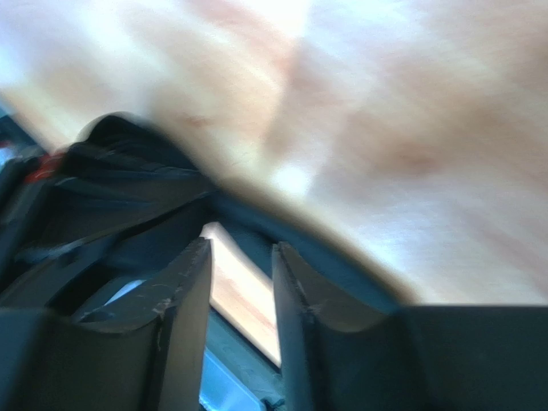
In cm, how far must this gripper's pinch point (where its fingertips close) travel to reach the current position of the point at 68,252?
7.4

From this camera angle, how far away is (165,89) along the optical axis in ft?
0.599

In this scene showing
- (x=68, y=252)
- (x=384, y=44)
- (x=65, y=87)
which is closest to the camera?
(x=384, y=44)

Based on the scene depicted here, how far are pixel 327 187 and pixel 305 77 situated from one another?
1.80 inches

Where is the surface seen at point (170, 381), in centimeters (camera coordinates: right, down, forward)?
(-1.9, 3.3, 6.7)

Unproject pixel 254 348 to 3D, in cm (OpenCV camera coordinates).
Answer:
(-1.9, 13.4, 34.6)

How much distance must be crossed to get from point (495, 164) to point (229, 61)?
9.8 cm

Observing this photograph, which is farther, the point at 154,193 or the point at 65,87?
the point at 65,87

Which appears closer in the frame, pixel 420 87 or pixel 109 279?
pixel 420 87

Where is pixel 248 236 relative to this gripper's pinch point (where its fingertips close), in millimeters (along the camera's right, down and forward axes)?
(-1, 1, 60)

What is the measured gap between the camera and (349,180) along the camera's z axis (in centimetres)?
14.3

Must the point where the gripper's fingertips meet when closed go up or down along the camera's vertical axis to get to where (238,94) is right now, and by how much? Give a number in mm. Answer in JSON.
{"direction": "up", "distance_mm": 63}

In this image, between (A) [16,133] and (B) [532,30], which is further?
(A) [16,133]

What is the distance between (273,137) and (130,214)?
0.250ft

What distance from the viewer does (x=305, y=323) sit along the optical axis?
0.224ft

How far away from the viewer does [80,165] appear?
6.98 inches

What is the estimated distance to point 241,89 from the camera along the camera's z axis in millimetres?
149

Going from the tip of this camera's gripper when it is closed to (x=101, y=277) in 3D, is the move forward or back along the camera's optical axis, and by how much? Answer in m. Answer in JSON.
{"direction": "forward", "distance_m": 0.028}

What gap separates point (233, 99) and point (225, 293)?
0.192 m

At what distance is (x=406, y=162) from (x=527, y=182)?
3.2 centimetres

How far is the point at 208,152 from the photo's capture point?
193 mm

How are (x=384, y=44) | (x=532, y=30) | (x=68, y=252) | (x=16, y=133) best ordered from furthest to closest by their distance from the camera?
(x=16, y=133)
(x=68, y=252)
(x=384, y=44)
(x=532, y=30)

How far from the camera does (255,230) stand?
200mm

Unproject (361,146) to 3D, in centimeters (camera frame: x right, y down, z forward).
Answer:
(3.0, -2.0, 13.0)

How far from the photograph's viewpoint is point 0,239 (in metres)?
0.143

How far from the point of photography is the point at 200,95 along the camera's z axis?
168 millimetres
